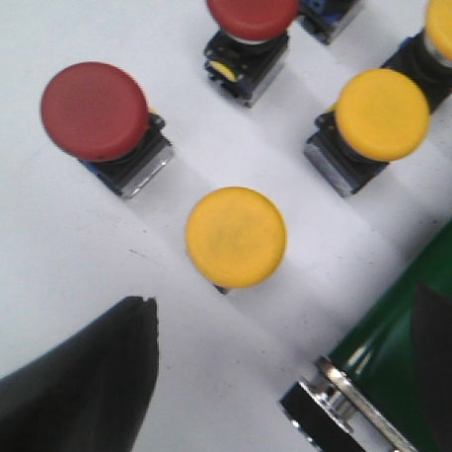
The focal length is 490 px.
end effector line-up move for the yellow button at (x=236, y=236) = left 17 mm, up 2 mm
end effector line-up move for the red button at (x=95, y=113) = left 69 mm, up 44 mm
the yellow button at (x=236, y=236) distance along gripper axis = 69 mm
